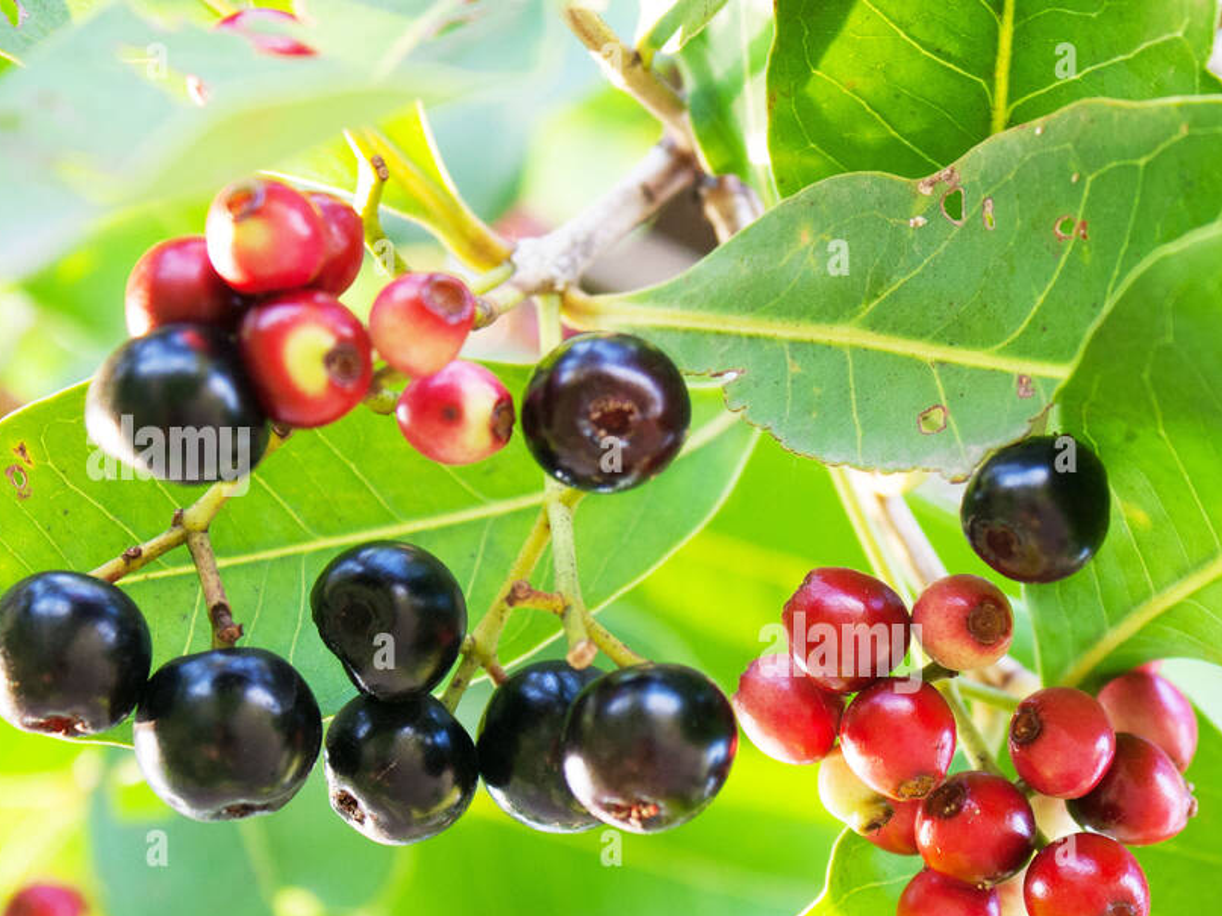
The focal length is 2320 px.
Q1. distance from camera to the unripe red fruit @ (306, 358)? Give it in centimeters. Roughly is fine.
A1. ~12 centimeters

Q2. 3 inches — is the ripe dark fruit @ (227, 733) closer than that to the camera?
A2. no

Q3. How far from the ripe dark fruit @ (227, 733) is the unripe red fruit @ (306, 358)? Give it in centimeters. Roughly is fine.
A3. ~2 centimeters

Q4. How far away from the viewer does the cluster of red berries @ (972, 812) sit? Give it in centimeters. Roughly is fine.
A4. ~13 centimeters

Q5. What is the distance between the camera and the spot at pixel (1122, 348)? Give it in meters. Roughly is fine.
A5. ~0.12 meters

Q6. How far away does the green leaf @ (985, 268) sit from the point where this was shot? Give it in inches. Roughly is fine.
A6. ~5 inches

